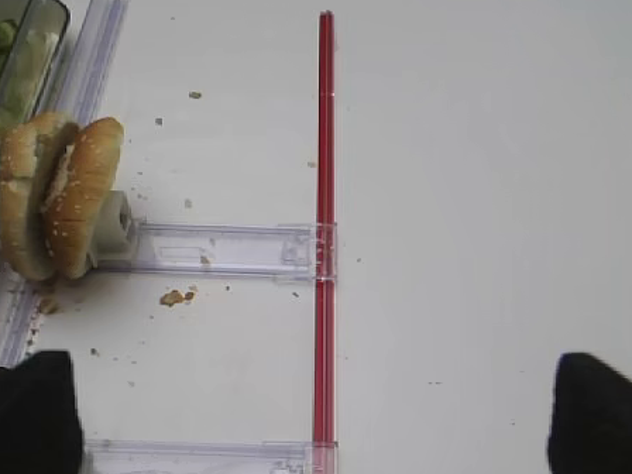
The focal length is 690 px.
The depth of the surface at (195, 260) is 404 mm.
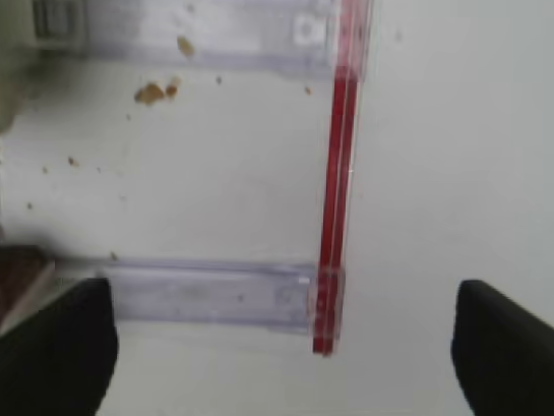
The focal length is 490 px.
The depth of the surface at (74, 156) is 227 mm.
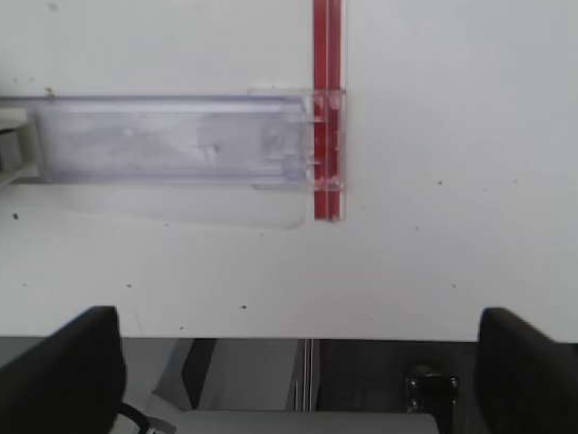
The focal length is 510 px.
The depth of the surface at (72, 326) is 106 mm.
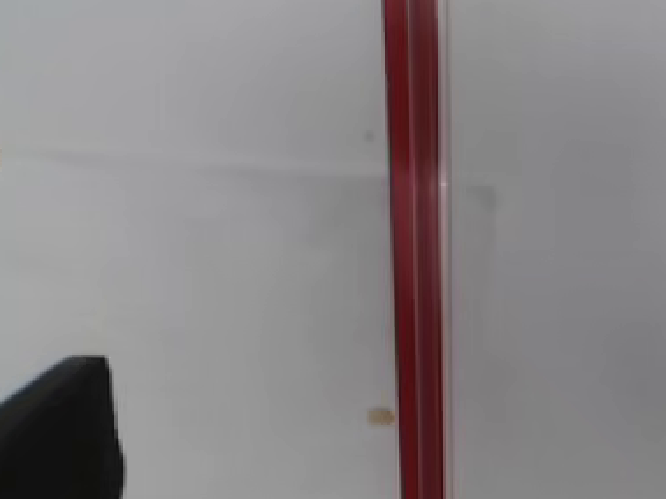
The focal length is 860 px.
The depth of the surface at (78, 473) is 112 mm.
